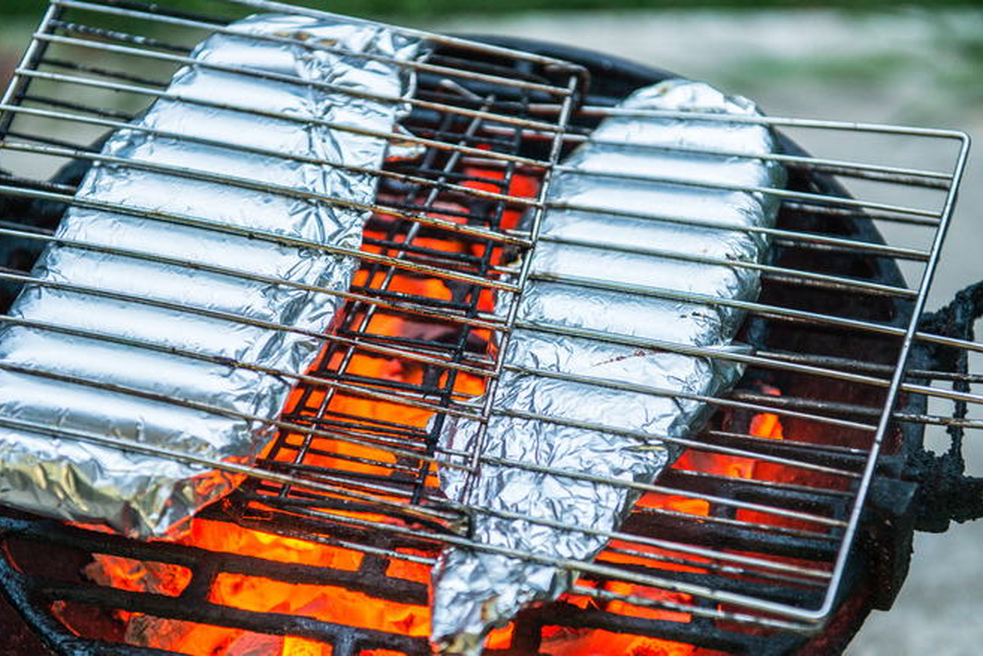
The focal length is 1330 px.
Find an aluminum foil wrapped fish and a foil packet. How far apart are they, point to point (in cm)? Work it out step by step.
Aluminum foil wrapped fish: pixel (178, 298), depth ≈ 67.4 cm
Foil packet: pixel (588, 349), depth ≈ 68.0 cm
Gap across the image ≈ 21.0 cm
Depth gap = 68.0 - 67.4 = 0.6 cm
Total distance = √(gap across the image² + depth gap²) = √(21.0² + 0.6²) = 21.0 cm
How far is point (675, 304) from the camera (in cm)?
69.0
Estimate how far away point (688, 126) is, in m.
0.762
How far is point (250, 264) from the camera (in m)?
0.688
